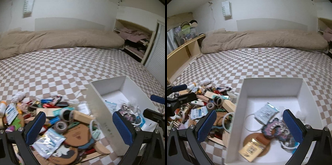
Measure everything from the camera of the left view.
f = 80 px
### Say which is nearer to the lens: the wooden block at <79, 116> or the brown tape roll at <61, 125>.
The brown tape roll.

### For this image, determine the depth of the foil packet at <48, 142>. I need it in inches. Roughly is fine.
Around 8 in.

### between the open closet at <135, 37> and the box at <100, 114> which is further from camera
The open closet.

